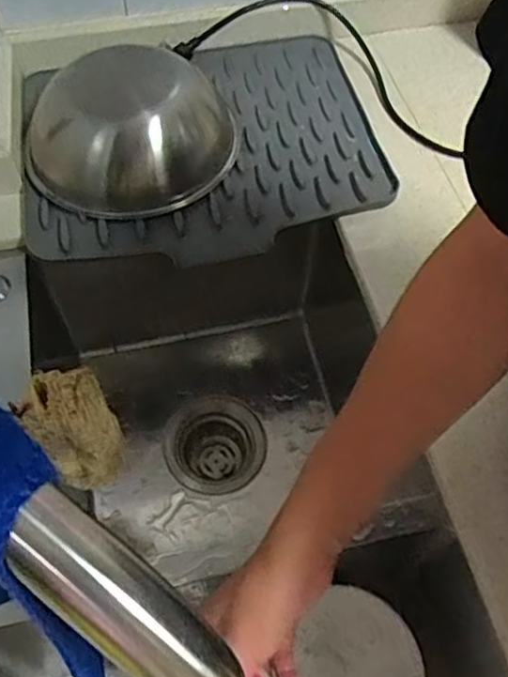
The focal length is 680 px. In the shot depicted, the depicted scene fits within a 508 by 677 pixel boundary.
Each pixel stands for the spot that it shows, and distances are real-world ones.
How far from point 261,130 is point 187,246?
0.169 meters

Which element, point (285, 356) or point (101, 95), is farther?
point (285, 356)

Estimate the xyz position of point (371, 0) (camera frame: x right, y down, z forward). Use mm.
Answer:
(138, -396, 775)

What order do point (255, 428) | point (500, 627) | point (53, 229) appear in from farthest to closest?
point (255, 428)
point (53, 229)
point (500, 627)

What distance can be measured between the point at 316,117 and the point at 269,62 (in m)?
0.101

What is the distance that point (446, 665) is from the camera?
58.6 centimetres

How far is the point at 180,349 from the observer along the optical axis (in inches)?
31.28

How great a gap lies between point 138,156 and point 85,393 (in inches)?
9.12

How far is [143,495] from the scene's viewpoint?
708mm

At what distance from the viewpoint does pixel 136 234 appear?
0.624 m

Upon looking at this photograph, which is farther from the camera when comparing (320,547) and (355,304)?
(355,304)

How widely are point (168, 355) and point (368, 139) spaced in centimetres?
32.9

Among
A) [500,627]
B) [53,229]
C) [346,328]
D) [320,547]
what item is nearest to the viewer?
[320,547]

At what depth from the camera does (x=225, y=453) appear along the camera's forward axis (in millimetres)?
789

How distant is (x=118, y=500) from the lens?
0.701 m

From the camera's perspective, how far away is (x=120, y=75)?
631mm

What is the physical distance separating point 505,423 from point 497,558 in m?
0.100

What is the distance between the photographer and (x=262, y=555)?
0.425m

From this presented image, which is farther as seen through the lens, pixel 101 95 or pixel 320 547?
pixel 101 95

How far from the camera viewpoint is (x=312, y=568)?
0.421 meters

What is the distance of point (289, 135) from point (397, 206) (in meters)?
0.141

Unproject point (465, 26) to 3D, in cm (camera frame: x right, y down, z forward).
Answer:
(25.8, -38.0, 81.2)

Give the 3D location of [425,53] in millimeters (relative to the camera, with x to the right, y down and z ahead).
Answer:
(204, -339, 792)
